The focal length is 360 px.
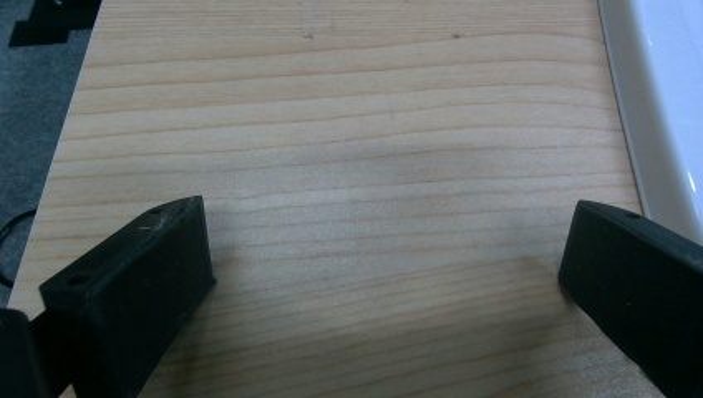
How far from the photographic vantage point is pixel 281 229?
100mm

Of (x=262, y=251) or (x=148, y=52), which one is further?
(x=148, y=52)

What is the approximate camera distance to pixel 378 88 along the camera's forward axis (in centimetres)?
12.2

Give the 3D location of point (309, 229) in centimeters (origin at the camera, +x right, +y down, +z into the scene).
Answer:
(-1.1, 0.9, 10.0)

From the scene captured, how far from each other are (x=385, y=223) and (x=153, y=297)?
0.059 metres

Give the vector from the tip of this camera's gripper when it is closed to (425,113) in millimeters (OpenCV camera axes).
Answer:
(14, -34, 5)

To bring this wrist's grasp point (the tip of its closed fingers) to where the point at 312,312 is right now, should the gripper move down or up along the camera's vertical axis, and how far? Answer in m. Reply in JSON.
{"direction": "down", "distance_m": 0.022}

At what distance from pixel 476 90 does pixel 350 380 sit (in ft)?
0.322

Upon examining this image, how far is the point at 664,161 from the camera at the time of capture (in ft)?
0.344

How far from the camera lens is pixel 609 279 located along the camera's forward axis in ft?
0.234

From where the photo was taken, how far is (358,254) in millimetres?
98

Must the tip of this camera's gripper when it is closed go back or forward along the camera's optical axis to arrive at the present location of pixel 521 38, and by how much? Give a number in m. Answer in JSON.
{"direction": "forward", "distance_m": 0.020}

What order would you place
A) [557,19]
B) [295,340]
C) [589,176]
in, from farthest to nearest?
[557,19] > [589,176] > [295,340]

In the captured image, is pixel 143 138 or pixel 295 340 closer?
pixel 295 340

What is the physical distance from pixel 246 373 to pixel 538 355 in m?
0.071

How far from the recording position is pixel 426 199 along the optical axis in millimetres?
104

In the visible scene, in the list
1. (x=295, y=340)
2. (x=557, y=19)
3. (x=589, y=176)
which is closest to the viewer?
(x=295, y=340)

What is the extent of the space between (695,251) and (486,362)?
48mm

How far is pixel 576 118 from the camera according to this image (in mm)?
117

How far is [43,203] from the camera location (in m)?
0.103

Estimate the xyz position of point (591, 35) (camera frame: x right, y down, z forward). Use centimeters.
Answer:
(9.1, -6.1, 13.4)

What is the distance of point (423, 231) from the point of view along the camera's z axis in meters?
0.101

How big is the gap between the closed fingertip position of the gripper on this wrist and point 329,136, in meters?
0.031

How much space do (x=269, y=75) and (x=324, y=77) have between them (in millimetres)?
19

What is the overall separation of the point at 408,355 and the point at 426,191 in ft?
0.148

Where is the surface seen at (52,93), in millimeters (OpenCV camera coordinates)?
(-746, -263, 892)
